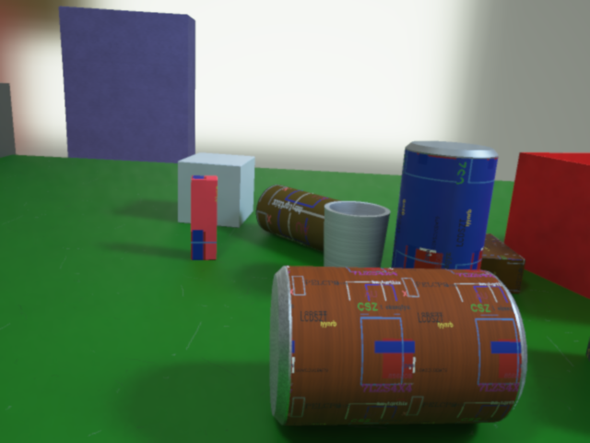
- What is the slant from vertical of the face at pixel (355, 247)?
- About 4 deg
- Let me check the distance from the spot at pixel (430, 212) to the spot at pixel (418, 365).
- About 16.0 centimeters
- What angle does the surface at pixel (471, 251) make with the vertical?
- About 0 deg
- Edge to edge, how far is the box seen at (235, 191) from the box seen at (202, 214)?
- About 9.3 centimeters
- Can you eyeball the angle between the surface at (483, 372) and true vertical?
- About 11 deg
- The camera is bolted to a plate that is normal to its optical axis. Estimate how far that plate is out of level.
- About 75 deg
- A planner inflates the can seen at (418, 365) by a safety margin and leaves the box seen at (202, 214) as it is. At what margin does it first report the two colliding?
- About 18.6 centimeters
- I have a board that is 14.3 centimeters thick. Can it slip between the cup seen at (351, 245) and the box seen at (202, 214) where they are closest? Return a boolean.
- False
